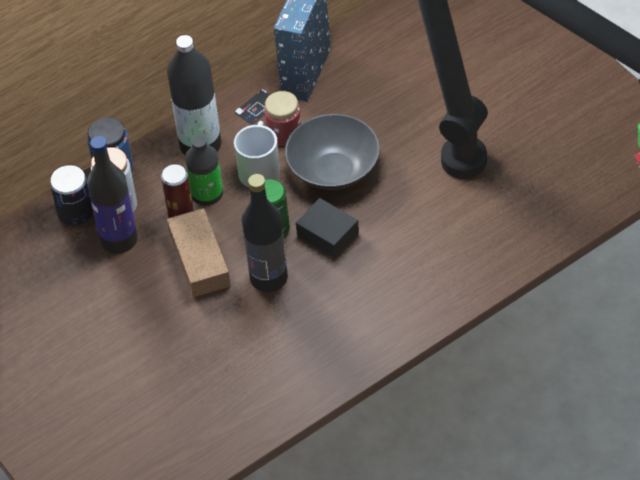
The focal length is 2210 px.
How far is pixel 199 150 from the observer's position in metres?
4.385

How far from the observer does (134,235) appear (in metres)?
4.424

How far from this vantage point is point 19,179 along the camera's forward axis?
5.010 metres

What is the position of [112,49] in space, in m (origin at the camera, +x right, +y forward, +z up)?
(-0.461, 4.921, 0.424)

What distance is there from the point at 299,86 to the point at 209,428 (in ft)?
2.721

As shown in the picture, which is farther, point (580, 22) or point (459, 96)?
point (459, 96)

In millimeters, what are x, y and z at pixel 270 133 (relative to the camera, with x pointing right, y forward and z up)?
(-100, 4483, 216)

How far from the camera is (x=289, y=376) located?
422.5 cm

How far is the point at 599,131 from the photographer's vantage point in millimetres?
4554

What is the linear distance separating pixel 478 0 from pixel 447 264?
28.37 inches

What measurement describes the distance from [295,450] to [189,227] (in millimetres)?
801

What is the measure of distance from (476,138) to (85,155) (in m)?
1.074

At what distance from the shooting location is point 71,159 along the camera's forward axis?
5.079 metres

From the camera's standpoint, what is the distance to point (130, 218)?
437.8cm

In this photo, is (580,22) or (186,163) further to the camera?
(186,163)

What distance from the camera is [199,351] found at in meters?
4.273
